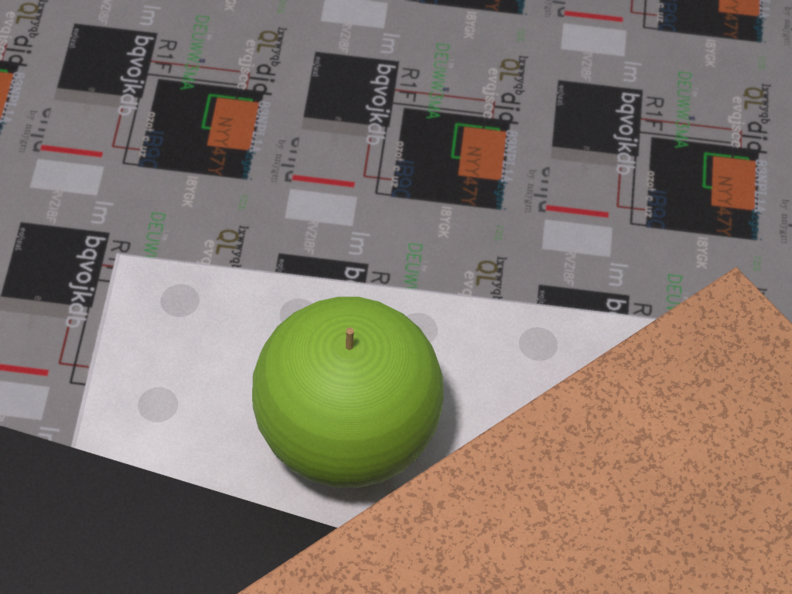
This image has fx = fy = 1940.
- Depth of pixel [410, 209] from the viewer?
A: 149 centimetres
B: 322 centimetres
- A
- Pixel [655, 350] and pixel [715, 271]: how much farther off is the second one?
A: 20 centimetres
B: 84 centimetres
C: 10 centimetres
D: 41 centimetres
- B
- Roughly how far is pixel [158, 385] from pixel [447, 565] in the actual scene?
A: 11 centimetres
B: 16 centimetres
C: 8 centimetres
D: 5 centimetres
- B
